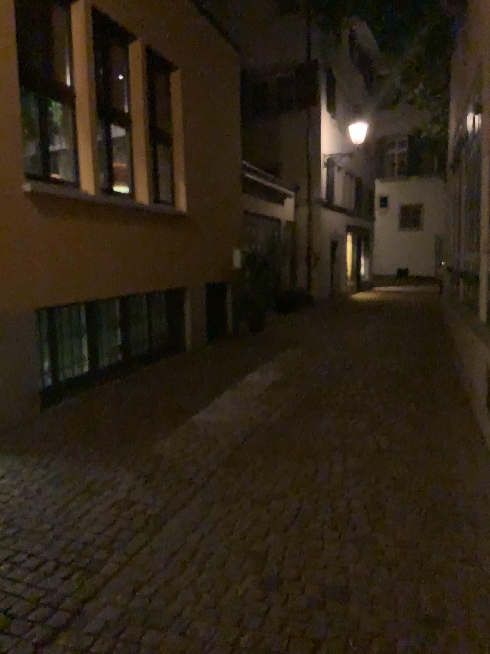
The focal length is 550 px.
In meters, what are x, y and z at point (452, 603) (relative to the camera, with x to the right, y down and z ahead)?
(0.88, 1.19, 2.32)

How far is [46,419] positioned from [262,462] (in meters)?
2.11

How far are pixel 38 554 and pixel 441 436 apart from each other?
3.01m

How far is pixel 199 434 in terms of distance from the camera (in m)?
4.59

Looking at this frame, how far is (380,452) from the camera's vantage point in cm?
404

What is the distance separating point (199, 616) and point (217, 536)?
626 millimetres

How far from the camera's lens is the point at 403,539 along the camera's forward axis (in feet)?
9.30

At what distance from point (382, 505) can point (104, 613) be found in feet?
5.40

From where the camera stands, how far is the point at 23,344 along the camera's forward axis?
16.0 ft

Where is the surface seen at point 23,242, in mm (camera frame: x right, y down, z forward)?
(-1969, -686, 4898)

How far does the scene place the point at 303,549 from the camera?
110 inches

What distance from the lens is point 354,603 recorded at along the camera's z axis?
2355mm

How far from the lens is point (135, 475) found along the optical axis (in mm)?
3762

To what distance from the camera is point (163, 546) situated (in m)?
2.87

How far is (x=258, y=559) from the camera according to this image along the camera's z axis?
107 inches

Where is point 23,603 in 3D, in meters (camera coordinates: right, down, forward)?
(-0.98, 1.26, 2.44)
